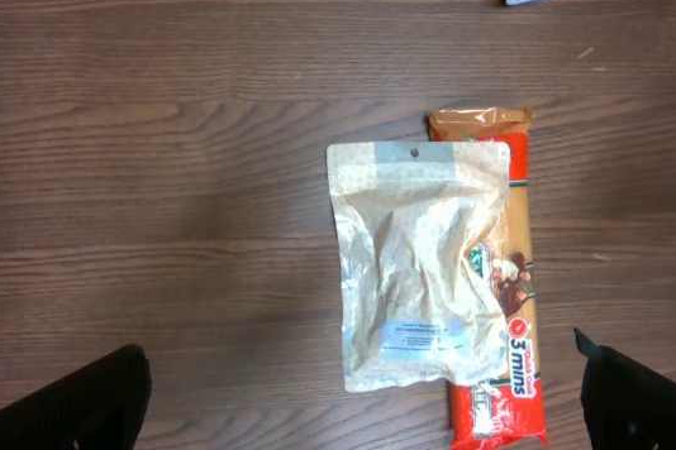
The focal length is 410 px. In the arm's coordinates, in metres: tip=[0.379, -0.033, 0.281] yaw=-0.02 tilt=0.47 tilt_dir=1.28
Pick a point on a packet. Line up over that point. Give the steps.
Packet: at (418, 191)
Where the gripper would land: (317, 257)
Error right in the picture ≈ 0.090 m
Error up in the picture ≈ 0.061 m
Picture right, in the arm's axes = (cos(yaw), sin(yaw)) = (cos(-0.02), sin(-0.02)) = (1.000, -0.020)
Picture up, in the arm's axes = (-sin(yaw), cos(yaw)) = (0.020, 1.000)
Move = error right × picture right + error up × picture up = 0.090 × (1.000, -0.020) + 0.061 × (0.020, 1.000) = (0.091, 0.059) m
New position = tip + move = (0.379, -0.033) + (0.091, 0.059) = (0.470, 0.026) m
Length of the move = √(0.091² + 0.059²) = 0.108 m
Lined up before the move (within 0.02 m)? 0.108 ≥ 0.02, so no
